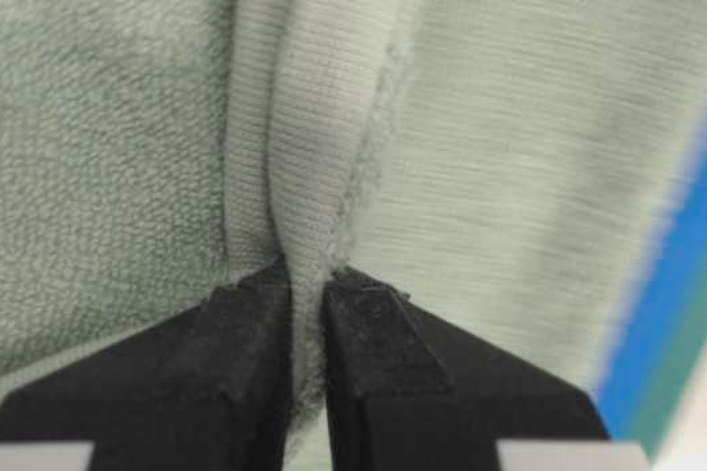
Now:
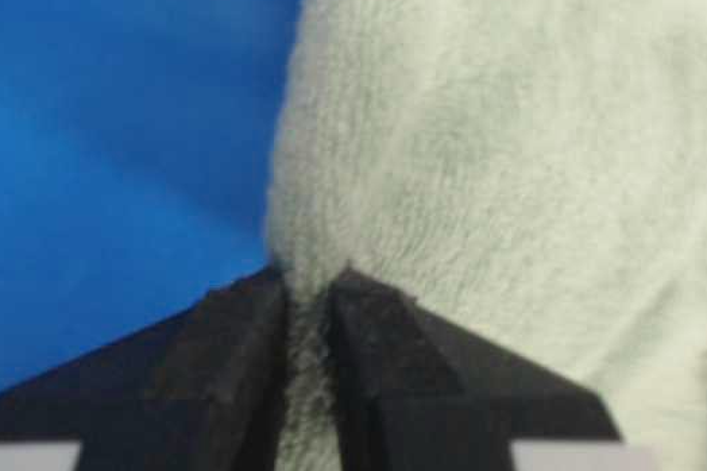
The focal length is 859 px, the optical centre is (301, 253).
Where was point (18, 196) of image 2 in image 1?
out of view
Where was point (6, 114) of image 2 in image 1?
out of view
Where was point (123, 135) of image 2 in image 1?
out of view
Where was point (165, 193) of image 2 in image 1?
out of view
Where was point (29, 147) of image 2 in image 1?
out of view
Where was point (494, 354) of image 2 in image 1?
on the gripper
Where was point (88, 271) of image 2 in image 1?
out of view
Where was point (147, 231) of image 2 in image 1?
out of view
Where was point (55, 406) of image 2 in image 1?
on the gripper
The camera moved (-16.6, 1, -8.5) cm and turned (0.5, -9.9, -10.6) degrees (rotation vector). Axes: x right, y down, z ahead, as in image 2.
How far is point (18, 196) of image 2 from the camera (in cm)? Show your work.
In image 1: out of view, so can't triangulate
Depth ≈ 29.0 cm
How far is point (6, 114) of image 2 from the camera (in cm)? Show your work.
In image 1: out of view, so can't triangulate
Depth ≈ 28.1 cm
